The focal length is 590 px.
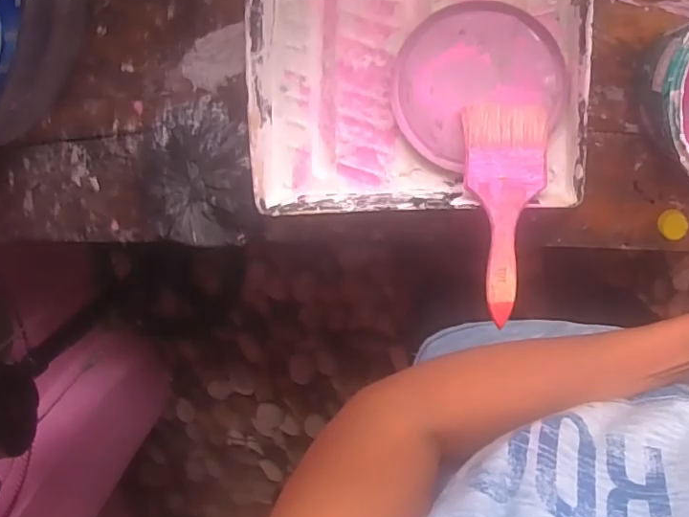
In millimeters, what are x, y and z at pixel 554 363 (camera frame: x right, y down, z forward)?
(128, 65, 341)

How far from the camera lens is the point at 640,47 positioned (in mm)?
466

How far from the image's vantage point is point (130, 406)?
1.367m

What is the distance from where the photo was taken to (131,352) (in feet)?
4.712

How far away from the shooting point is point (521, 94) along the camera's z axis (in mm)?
464

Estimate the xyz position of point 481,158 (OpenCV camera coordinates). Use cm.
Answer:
(11.0, -8.2, 46.9)

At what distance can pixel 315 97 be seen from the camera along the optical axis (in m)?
0.517

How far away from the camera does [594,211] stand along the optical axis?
53.6cm

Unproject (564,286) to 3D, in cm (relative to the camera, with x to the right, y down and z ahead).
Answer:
(48.4, 6.3, 123.7)

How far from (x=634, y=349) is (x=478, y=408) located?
0.106m

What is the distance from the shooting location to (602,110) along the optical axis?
49.8cm

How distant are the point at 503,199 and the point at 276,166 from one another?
20.6cm

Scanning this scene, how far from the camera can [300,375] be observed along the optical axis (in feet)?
5.017

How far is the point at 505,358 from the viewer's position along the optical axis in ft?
1.145
